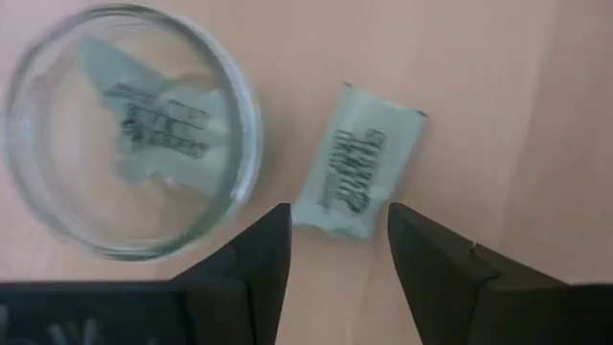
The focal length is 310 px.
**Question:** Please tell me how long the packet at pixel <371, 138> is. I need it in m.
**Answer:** 0.057 m.

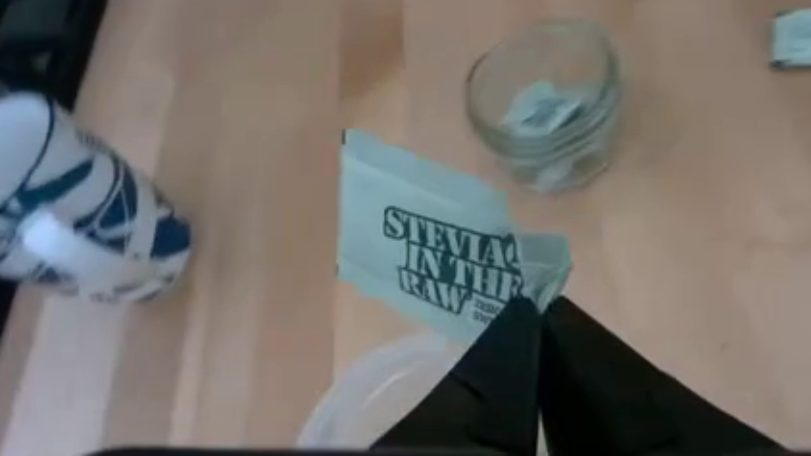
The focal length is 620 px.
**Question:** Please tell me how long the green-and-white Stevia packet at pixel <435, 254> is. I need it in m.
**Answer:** 0.043 m.

